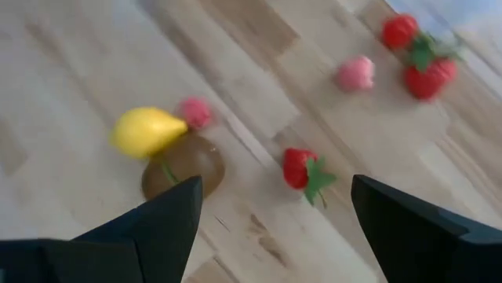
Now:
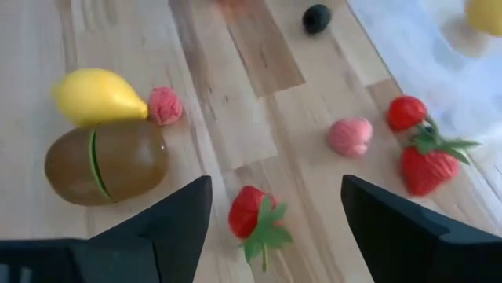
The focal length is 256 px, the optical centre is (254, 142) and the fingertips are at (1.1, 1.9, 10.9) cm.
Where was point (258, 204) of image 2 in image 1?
[304, 163]
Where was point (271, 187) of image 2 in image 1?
[304, 140]
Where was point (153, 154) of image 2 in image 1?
[211, 159]
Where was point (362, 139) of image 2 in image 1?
[368, 76]
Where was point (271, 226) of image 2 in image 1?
[319, 174]
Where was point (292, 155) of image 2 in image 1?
[312, 107]
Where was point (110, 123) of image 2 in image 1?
[168, 148]
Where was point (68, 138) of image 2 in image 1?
[150, 175]
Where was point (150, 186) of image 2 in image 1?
[219, 180]
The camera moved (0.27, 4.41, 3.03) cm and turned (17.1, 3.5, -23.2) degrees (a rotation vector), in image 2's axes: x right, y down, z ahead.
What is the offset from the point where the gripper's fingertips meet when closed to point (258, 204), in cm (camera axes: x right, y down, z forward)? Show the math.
Match in image 1: (304, 163)
Lens distortion: small
Without the rotation = (304, 163) rotated by (-17.1, -3.5, 23.2) degrees = (262, 258)
Parallax in y = 258 − 204 = 54 px
Pixels from centre = 258 − 142 = 116 px
Depth = (focal length × move down − pixels from centre × move ahead) / parallax = (256 × 4.41 − 116 × 3.03) / 54 = (1128.96 − 351.48) / 54 = 777.48 / 54 = 14.4 cm
Right of the camera = (x − centre x) × depth / focal length = (258 − 254) × 14.4 / 256 = 0.2 cm
Down from the camera = (y − centre y) × depth / focal length = (204 − 142) × 14.4 / 256 = 3.5 cm
Offset = (right, down, depth) − fingertips = (0.2, 3.5, 14.4) − (1.1, 1.9, 10.9) = (-0.9, 1.6, 3.5) cm
Between the fingers? no
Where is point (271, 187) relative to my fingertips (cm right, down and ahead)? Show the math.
Match in image 1: (304, 140)
Lens distortion: small
Without the rotation = (304, 140) rotated by (-17.1, -3.5, 23.2) degrees = (271, 234)
Parallax in y = 234 − 187 = 47 px
Pixels from centre = 234 − 142 = 92 px
Depth = (focal length × move down − pixels from centre × move ahead) / parallax = (256 × 4.41 − 92 × 3.03) / 47 = (1128.96 − 278.76) / 47 = 850.2 / 47 = 18.1 cm
Right of the camera = (x − centre x) × depth / focal length = (271 − 254) × 18.1 / 256 = 1.2 cm
Down from the camera = (y − centre y) × depth / focal length = (187 − 142) × 18.1 / 256 = 3.2 cm
Offset = (right, down, depth) − fingertips = (1.2, 3.2, 18.1) − (1.1, 1.9, 10.9) = (0.1, 1.3, 7.2) cm
Between the fingers? no
